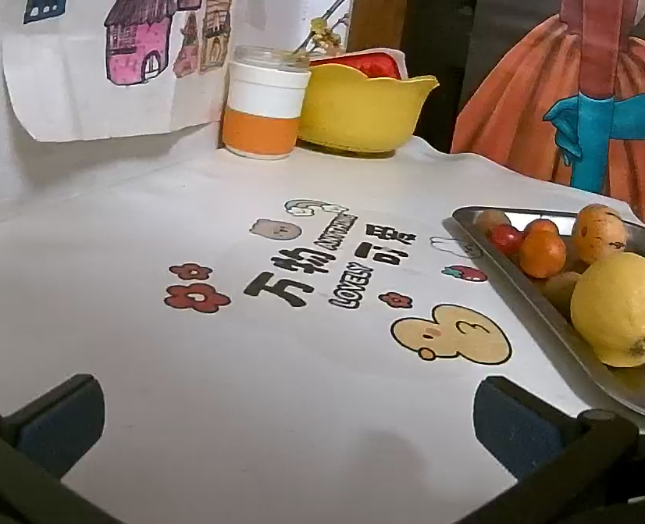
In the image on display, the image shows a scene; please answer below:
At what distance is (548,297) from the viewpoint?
315 millimetres

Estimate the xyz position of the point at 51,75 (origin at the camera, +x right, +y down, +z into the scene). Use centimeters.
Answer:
(-16.0, -11.0, 30.5)

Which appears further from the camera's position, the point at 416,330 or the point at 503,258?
the point at 503,258

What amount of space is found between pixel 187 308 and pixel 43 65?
17.5cm

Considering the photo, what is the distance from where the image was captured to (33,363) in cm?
18.9

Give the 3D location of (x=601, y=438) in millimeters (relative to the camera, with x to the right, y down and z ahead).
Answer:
(47, 30, 87)

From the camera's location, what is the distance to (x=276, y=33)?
0.690 meters

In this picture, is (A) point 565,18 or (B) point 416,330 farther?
(A) point 565,18

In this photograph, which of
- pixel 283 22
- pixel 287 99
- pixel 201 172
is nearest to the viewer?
pixel 201 172

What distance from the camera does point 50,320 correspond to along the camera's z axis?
21.8 cm

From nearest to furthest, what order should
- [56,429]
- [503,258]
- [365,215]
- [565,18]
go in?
1. [56,429]
2. [503,258]
3. [365,215]
4. [565,18]

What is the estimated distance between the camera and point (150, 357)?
213 millimetres

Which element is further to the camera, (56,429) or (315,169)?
(315,169)

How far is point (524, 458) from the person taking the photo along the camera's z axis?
0.114 metres

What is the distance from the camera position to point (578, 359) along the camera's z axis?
0.250 metres

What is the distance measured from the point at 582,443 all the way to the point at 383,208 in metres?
0.400

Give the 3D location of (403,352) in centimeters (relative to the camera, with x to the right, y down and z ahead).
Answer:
(3.6, 4.0, 25.2)

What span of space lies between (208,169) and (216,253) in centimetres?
20.1

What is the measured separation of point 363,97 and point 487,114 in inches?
18.27

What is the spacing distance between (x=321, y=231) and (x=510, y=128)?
71.6 cm

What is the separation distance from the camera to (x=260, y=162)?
568 mm

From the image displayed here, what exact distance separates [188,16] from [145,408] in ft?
1.153

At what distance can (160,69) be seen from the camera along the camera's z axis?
41.6cm
